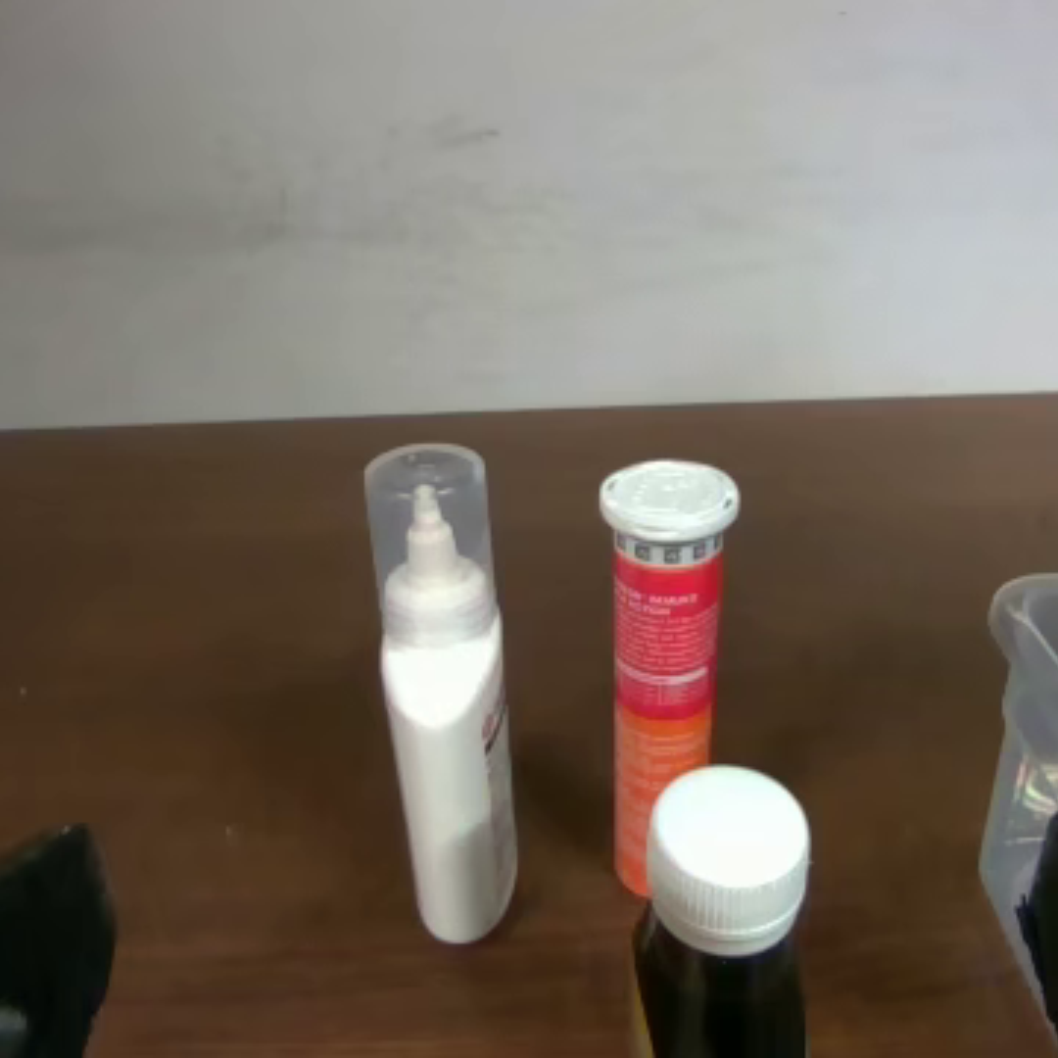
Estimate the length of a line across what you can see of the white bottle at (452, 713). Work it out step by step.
Real span ≈ 2.9 cm
Opposite edges: (388, 717), (503, 710)
Span in the image = √((503 - 388)² + (717 - 710)²) = 115 px
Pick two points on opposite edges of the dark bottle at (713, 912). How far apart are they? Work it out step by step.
Real span ≈ 2.8 cm
Opposite edges: (645, 911), (795, 914)
Span in the image = √((795 - 645)² + (914 - 911)²) = 150 px
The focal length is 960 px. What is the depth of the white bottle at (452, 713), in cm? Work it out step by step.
Depth = focal length × real span / span in the image = 960 × 2.9 / 115 = 24.2 cm
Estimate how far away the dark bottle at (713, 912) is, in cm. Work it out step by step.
Depth = focal length × real span / span in the image = 960 × 2.8 / 150 = 17.9 cm
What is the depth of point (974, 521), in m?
0.489
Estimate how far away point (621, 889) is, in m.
0.300
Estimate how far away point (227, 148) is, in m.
0.543
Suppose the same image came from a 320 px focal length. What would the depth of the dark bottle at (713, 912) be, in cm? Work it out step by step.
Depth = focal length × real span / span in the image = 320 × 2.8 / 150 = 6.0 cm
